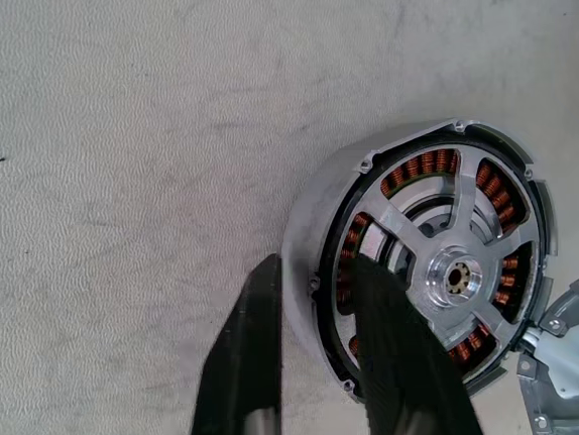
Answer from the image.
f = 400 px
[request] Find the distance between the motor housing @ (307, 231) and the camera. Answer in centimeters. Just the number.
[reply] 10.5
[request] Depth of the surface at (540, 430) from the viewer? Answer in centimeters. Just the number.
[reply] 12.0
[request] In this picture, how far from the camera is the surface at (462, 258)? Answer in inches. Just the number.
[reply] 4.4
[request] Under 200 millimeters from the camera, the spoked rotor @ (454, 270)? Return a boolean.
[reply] true
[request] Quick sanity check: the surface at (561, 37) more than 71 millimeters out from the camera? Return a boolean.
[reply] true
